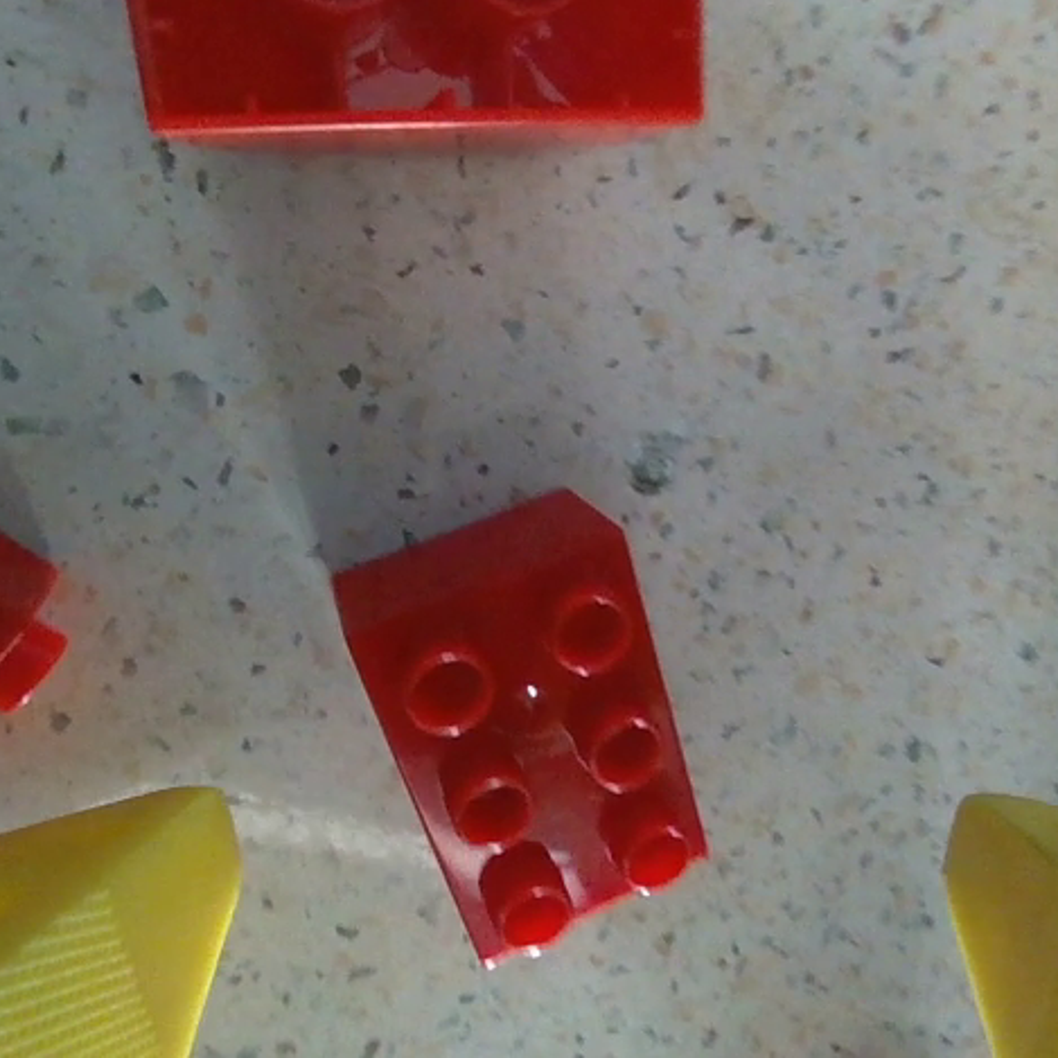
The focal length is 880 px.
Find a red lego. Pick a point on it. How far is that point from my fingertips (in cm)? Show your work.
Where the fingertips would meet: pixel (589, 838), depth ~ 9.3 cm
Red lego: pixel (499, 641), depth ~ 9.3 cm
Ahead = object depth - fingertip depth = 9.3 - 9.3 = 0.0 cm
Right of the fingertips ~ -1.0 cm
Down from the fingertips ~ -2.1 cm
Total distance = sqrt(ahead**2 + right**2 + down**2) = sqrt(0.0**2 + (-1.0)**2 + (-2.1)**2) = 2.3 cm
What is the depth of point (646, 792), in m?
0.104
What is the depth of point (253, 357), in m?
0.096
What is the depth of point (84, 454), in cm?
9.3
